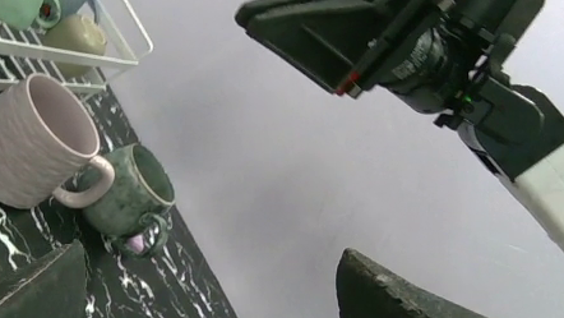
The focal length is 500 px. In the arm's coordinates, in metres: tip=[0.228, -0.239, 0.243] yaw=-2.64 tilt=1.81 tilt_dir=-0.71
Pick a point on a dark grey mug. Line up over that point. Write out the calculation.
Dark grey mug: pixel (139, 198)
Spot straight below the gripper: below the image
Offset right in the image: about 0.071 m
Offset up in the image: about 0.340 m
Image right, in the arm's axes = (cos(yaw), sin(yaw)) = (cos(-2.64), sin(-2.64)) = (-0.877, -0.481)
Image up, in the arm's axes = (-sin(yaw), cos(yaw)) = (0.481, -0.877)
Move = offset right * image right + offset up * image up = 0.071 * (-0.877, -0.481) + 0.340 * (0.481, -0.877) = (0.101, -0.332) m
Goal = tip + move = (0.228, -0.239) + (0.101, -0.332) = (0.329, -0.571) m
Length of the move = sqrt(0.101^2 + (-0.332)^2) = 0.347 m
Lined up already (within 0.02 m)? 0.347 >= 0.02, so no
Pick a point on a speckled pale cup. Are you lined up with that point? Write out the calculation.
Speckled pale cup: pixel (35, 134)
Spot straight below the gripper: below the image
Offset right in the image: about -0.045 m
Offset up in the image: about 0.264 m
Image right, in the arm's axes = (cos(yaw), sin(yaw)) = (cos(-2.64), sin(-2.64)) = (-0.877, -0.481)
Image up, in the arm's axes = (-sin(yaw), cos(yaw)) = (0.481, -0.877)
Move = offset right * image right + offset up * image up = -0.045 * (-0.877, -0.481) + 0.264 * (0.481, -0.877) = (0.166, -0.210) m
Goal = tip + move = (0.228, -0.239) + (0.166, -0.210) = (0.394, -0.449) m
Length of the move = sqrt(0.166^2 + (-0.210)^2) = 0.268 m
Lined up (within 0.02 m)? 0.268 >= 0.02, so no
